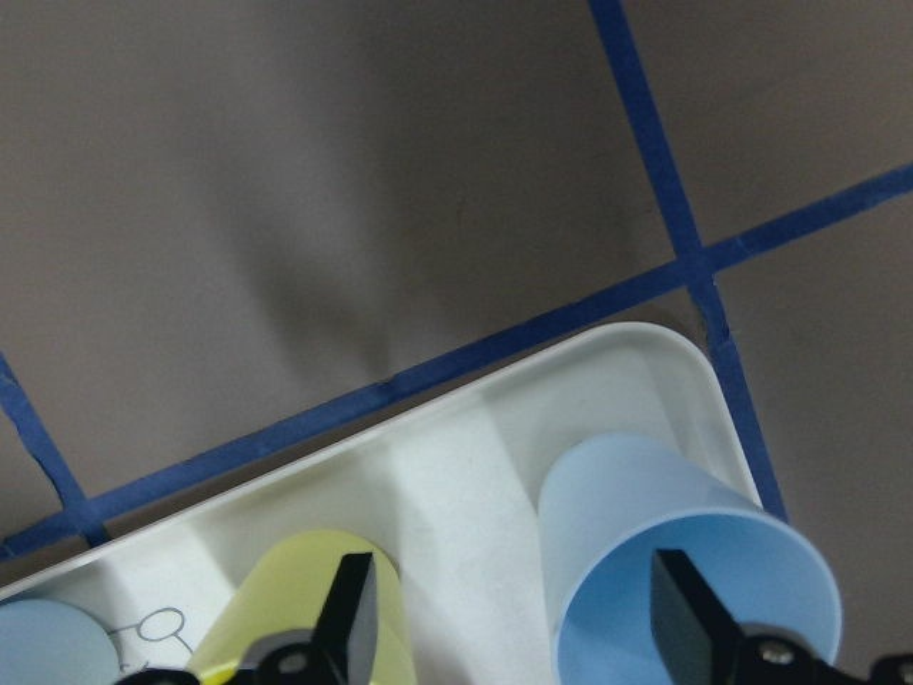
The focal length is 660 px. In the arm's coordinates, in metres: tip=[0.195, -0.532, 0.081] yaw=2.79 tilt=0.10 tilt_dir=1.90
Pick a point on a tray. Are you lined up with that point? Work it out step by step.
Tray: at (457, 455)
Going straight down, the gripper lands at: (481, 457)
Error right in the image: about -0.009 m
Error up in the image: about 0.001 m
Image right, in the arm's axes = (cos(yaw), sin(yaw)) = (cos(2.79), sin(2.79)) = (-0.939, 0.344)
Image up, in the arm's axes = (-sin(yaw), cos(yaw)) = (-0.344, -0.939)
Move = error right * image right + error up * image up = -0.009 * (-0.939, 0.344) + 0.001 * (-0.344, -0.939) = (0.008, -0.004) m
New position = tip + move = (0.195, -0.532) + (0.008, -0.004) = (0.203, -0.536) m
Length of the move = sqrt(0.008^2 + (-0.004)^2) = 0.009 m
Lined up (within 0.02 m)? 0.009 < 0.02, so yes
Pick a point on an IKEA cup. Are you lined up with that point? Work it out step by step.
IKEA cup: at (628, 520)
Going straight down, the gripper lands at: (481, 457)
Error right in the image: about 0.030 m
Error up in the image: about 0.010 m (measured parallel to the ground, though from here the point appears below the landing spot)
Image right, in the arm's axes = (cos(yaw), sin(yaw)) = (cos(2.79), sin(2.79)) = (-0.939, 0.344)
Image up, in the arm's axes = (-sin(yaw), cos(yaw)) = (-0.344, -0.939)
Move = error right * image right + error up * image up = 0.030 * (-0.939, 0.344) + 0.010 * (-0.344, -0.939) = (-0.032, 0.001) m
New position = tip + move = (0.195, -0.532) + (-0.032, 0.001) = (0.163, -0.531) m
Length of the move = sqrt((-0.032)^2 + 0.001^2) = 0.032 m
Lined up (within 0.02 m)? 0.032 >= 0.02, so no
